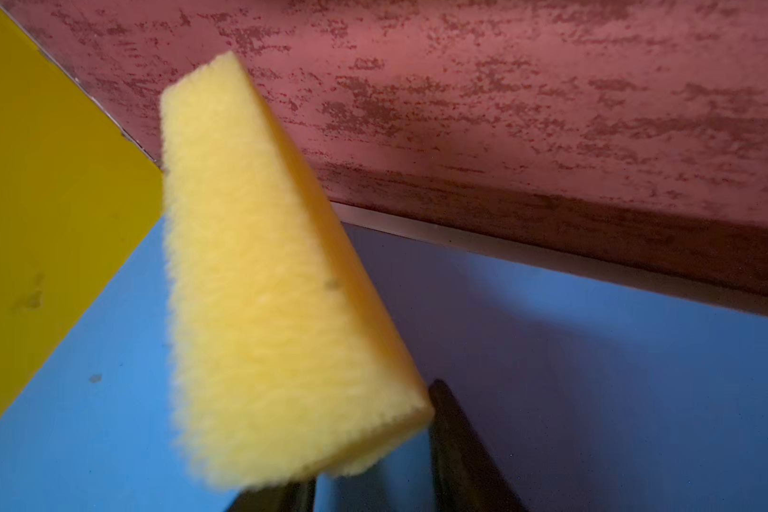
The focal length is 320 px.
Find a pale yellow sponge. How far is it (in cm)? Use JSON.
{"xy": [301, 390], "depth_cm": 7.4}
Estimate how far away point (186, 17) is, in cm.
24.6
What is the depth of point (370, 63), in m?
0.209
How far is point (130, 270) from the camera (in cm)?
16.2
